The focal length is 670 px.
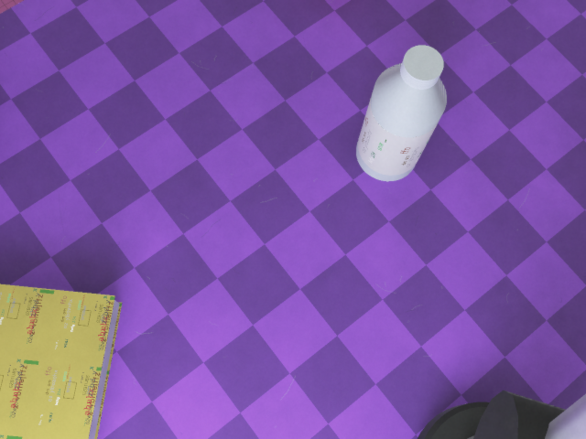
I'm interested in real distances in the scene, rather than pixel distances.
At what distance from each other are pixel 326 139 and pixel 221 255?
15.2 centimetres

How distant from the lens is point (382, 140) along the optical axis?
0.559m

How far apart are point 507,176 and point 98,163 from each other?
38.9 cm

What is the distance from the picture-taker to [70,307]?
553 mm

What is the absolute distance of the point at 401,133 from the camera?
0.534m

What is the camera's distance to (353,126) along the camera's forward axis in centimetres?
64.8

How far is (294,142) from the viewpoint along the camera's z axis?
640 millimetres

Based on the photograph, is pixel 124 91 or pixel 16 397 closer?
pixel 16 397

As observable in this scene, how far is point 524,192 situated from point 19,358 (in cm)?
47.1

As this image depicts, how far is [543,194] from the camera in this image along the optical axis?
0.632 m

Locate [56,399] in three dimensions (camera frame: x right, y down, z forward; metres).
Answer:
(-0.187, 0.142, 0.529)

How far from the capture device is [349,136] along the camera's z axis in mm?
644

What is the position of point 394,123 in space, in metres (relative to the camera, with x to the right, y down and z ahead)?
(0.080, -0.076, 0.525)

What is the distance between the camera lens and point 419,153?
0.588 m

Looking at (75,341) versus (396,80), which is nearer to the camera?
(396,80)

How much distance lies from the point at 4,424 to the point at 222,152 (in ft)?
0.970

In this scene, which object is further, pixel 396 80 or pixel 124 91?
pixel 124 91
